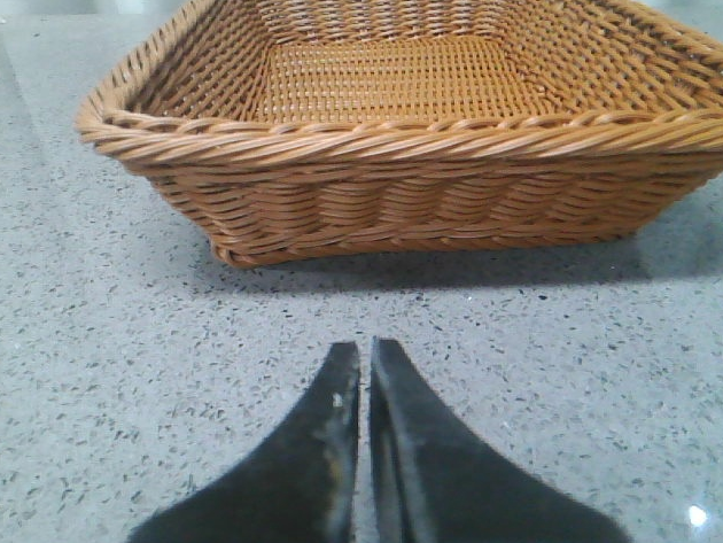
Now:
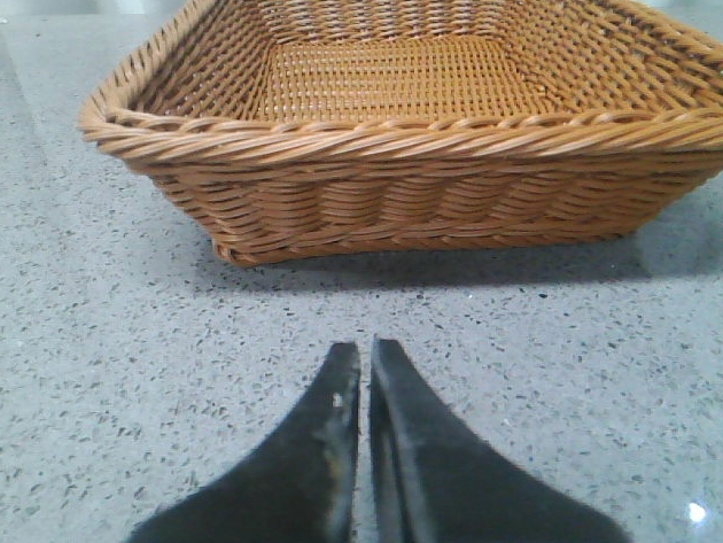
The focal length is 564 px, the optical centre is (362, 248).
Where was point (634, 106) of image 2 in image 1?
[634, 106]
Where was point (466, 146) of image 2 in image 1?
[466, 147]
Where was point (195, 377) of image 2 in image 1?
[193, 379]
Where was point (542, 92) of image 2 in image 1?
[541, 92]
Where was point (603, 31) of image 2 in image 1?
[602, 31]
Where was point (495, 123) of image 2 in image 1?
[494, 124]
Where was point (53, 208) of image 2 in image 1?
[51, 209]
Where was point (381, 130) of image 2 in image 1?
[380, 131]
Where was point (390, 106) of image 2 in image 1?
[390, 106]
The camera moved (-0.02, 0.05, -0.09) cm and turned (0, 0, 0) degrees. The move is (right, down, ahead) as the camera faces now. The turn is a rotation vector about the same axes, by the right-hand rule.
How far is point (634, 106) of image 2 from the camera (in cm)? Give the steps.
Match in image 1: (634, 106)
Lens distortion: small
With the camera's turn undone = (634, 106) rotated by (0, 0, 0) degrees = (634, 106)
Parallax in x = 634 - 634 = 0 px, too small to triangulate
Depth ≈ 26.1 cm
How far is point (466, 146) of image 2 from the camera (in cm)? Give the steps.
Match in image 1: (466, 147)
Lens distortion: small
With the camera's turn undone = (466, 147) rotated by (0, 0, 0) degrees = (466, 147)
Parallax in y = 147 - 146 = 1 px, too small to triangulate
Depth ≈ 16.3 cm
